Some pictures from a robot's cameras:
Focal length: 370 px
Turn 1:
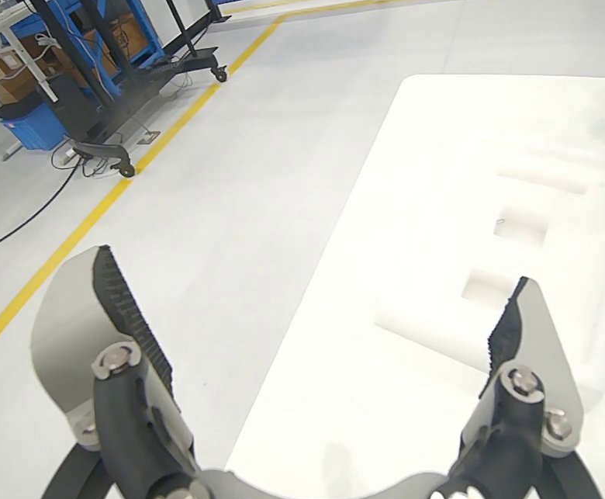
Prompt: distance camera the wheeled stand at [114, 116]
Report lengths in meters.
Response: about 2.19 meters

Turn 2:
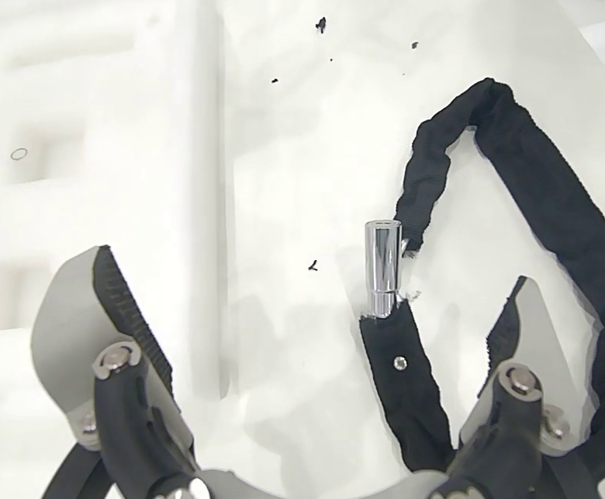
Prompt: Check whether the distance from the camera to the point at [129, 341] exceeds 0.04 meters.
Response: yes

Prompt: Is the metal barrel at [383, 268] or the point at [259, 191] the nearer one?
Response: the metal barrel at [383, 268]

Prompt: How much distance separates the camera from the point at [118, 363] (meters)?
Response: about 0.09 meters

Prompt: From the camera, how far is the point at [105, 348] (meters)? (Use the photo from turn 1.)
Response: about 0.08 meters

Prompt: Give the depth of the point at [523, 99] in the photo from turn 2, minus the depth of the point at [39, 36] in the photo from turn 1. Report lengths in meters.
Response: -1.89 meters

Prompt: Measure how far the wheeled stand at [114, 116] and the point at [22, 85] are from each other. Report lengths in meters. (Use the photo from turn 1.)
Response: about 0.89 meters

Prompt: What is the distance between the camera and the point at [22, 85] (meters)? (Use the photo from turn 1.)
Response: about 2.48 meters

